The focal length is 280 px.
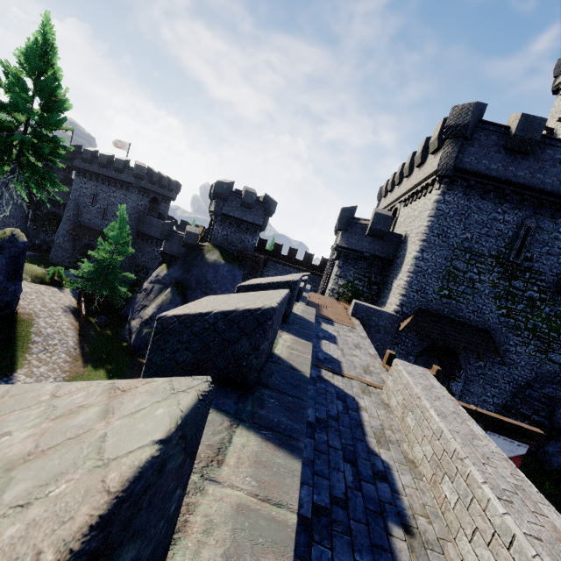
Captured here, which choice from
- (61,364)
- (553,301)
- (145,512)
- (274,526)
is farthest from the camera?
(61,364)

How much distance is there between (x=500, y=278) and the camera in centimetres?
1692

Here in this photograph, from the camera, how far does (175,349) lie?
10.0ft

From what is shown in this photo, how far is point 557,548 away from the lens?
3.06 metres

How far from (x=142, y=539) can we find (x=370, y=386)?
27.9 feet

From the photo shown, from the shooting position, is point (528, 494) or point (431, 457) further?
point (431, 457)

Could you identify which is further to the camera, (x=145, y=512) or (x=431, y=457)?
(x=431, y=457)

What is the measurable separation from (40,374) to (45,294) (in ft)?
33.9

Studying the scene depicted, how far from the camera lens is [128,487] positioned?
2.20ft

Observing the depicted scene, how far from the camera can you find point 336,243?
2447cm

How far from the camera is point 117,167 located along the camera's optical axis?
1527 inches

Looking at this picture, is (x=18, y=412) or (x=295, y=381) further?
(x=295, y=381)

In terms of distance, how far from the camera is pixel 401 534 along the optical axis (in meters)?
3.84

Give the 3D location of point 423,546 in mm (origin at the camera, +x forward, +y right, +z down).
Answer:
(3789, 1936, 3594)

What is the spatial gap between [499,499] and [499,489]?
241 millimetres

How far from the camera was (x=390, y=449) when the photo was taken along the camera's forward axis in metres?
5.68

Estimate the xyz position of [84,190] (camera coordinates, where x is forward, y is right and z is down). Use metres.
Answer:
(40.88, -28.55, -13.09)

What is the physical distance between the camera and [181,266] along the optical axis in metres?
28.9

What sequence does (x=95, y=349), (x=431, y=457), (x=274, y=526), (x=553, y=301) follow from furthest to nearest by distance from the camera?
(x=95, y=349) → (x=553, y=301) → (x=431, y=457) → (x=274, y=526)

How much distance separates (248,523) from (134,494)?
4.41 feet

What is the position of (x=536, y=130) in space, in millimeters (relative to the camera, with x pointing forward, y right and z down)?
(15133, 13832, -8110)

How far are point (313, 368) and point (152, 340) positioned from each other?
6.15 m

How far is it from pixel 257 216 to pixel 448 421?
28544 millimetres
